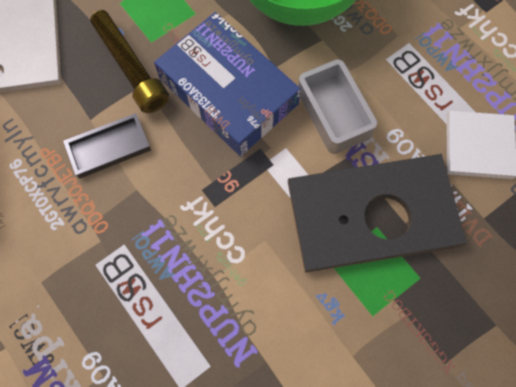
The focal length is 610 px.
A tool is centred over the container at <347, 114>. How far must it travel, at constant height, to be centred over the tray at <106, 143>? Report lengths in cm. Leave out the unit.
22
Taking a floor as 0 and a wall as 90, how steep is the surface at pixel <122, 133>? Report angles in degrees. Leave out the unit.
0
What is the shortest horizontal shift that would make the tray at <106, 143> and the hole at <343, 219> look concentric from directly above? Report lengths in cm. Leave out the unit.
23
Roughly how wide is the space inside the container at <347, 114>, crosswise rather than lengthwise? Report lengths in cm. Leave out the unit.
4
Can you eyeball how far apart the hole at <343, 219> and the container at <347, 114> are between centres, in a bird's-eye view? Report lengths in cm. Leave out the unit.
11
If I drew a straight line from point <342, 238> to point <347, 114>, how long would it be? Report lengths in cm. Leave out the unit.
12
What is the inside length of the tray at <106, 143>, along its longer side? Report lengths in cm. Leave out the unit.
6
